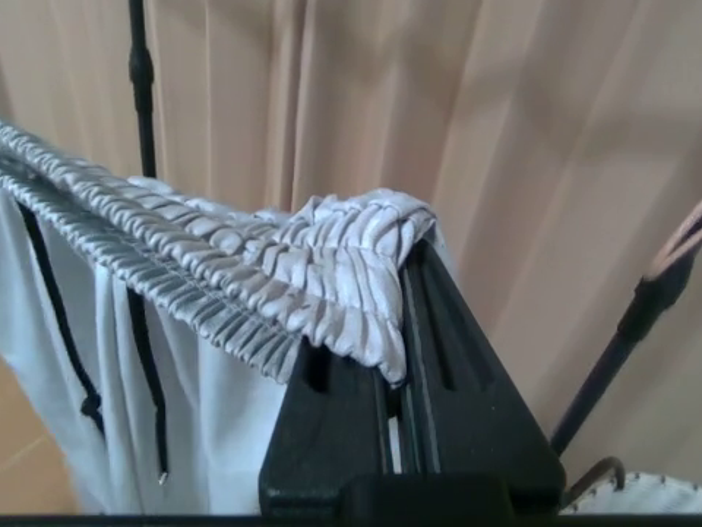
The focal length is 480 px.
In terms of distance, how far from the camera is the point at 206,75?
945 mm

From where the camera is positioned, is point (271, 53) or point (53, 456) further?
point (53, 456)

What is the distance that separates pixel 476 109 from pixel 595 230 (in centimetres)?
26.1

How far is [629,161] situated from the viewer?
665mm

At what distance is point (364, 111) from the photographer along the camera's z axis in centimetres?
82.1

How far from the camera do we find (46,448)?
43.34 inches

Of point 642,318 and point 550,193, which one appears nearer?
point 642,318

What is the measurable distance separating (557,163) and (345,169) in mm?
368

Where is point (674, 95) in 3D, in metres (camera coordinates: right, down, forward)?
(0.410, -0.212, 0.603)

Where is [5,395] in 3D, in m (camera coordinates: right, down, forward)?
(-0.877, 0.336, 1.191)

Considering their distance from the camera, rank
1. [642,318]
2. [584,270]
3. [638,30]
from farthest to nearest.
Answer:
[584,270] > [638,30] > [642,318]

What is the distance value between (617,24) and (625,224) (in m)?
0.276

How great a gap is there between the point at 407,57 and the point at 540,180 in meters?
0.284

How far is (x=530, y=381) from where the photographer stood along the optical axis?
36.77 inches

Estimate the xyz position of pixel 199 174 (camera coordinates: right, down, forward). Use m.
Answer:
(-0.342, -0.200, 1.082)

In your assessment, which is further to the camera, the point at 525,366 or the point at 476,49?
the point at 525,366

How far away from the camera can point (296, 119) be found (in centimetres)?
89.3

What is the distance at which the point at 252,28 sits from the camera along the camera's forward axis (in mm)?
825

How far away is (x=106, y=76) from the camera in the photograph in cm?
110.3

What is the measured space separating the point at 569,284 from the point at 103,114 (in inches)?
45.29

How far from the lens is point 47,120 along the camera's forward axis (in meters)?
1.313

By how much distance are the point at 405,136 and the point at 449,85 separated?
120 mm

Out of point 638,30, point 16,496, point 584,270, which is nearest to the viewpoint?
point 638,30
